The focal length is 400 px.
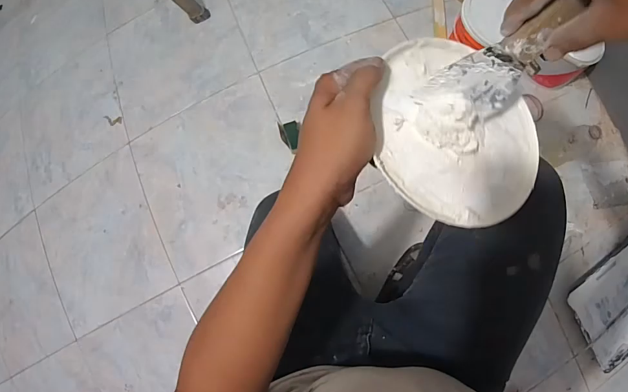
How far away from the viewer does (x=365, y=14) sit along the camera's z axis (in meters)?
0.99

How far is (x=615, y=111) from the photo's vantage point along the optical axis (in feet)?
2.90

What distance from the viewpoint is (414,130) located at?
329 mm

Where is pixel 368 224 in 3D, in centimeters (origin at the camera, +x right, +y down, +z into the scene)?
(12.3, 6.3, 89.1)

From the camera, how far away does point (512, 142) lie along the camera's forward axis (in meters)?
0.35

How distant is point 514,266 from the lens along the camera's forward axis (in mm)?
453

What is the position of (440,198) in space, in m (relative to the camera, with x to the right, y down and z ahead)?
(0.104, 0.002, 0.317)

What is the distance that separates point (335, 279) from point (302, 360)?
13.9cm

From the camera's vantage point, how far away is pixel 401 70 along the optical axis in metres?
0.34

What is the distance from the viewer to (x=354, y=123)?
29.6 centimetres

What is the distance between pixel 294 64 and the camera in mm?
977

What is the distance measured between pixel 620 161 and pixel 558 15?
0.96m

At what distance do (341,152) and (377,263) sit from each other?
628 millimetres

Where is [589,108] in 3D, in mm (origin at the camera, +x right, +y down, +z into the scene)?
(770, -260, 909)

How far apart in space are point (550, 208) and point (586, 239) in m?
0.57

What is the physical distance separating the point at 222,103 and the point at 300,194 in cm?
74.9

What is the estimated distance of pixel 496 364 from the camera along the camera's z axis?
1.624 feet

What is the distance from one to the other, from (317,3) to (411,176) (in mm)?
854
